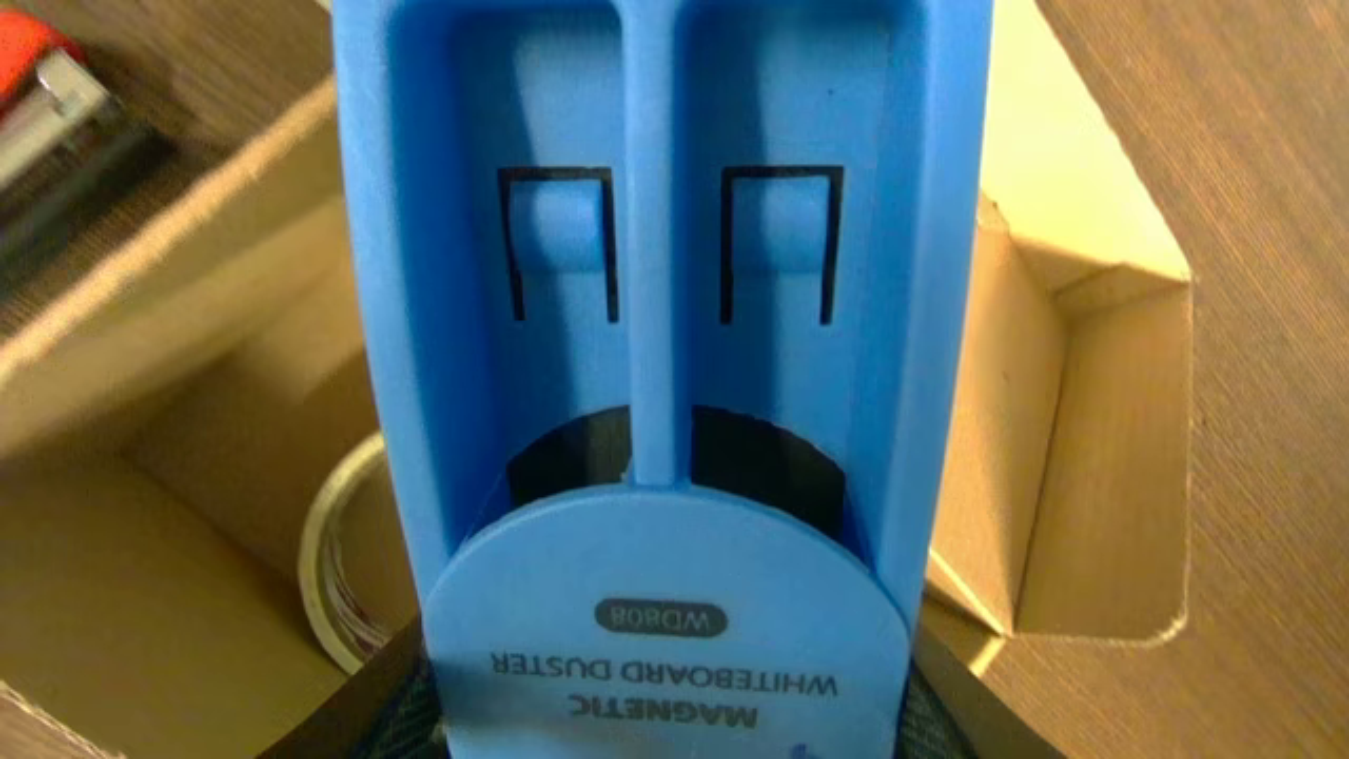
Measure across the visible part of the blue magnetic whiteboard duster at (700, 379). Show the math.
Physical size ~ 5.2 cm
Endpoints: (374, 379), (953, 379)
Size in pixels = 953 - 374 = 579 px
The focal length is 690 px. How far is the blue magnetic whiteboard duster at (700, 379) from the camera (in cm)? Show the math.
Depth = focal length * physical size / size in pixels = 690 * 5.2 / 579 = 6.2 cm
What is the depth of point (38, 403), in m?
0.130
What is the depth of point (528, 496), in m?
0.077
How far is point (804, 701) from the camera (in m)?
0.069
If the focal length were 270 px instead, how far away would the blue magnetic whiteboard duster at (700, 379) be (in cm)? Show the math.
Depth = focal length * physical size / size in pixels = 270 * 5.2 / 579 = 2.4 cm
